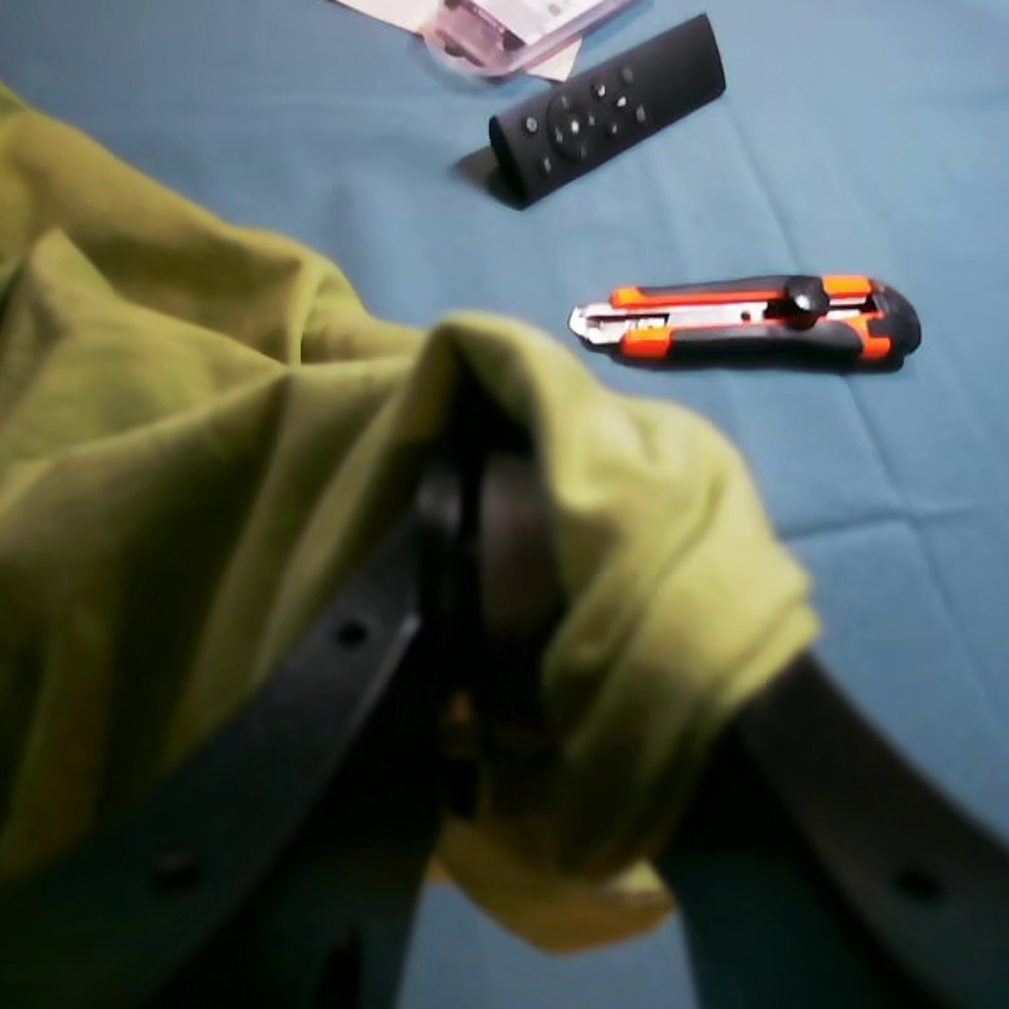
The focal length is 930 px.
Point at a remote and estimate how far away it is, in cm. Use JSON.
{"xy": [607, 107], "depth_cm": 43.7}
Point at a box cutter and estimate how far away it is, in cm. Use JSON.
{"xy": [743, 318], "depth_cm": 40.6}
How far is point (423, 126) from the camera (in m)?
0.431
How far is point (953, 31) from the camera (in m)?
0.575
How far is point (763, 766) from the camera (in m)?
0.068
